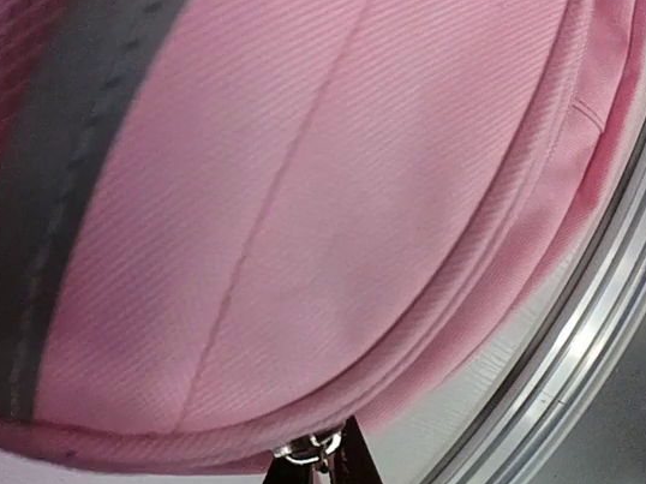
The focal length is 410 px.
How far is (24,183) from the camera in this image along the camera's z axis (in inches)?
2.79

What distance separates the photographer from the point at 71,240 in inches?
2.96

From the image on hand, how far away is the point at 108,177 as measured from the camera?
0.244ft

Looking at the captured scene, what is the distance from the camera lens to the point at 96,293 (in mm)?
78

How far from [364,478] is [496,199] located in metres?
0.078

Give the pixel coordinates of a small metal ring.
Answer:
(305,458)

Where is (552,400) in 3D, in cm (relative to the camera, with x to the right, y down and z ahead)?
(16.3, 11.5, 24.6)

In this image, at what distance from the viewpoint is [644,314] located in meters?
0.253

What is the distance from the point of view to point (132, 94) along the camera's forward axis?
7.2 cm

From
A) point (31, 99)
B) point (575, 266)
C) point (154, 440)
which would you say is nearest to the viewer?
point (31, 99)

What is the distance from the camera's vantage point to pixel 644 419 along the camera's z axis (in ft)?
0.991

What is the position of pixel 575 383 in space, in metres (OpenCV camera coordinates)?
(0.183, 0.106, 0.248)

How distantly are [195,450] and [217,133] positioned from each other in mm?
80

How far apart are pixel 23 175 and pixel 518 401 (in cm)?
28.4

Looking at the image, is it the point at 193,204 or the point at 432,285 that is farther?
the point at 432,285

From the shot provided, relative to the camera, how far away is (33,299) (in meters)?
0.076

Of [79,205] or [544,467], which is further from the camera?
[544,467]

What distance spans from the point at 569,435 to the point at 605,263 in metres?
0.145
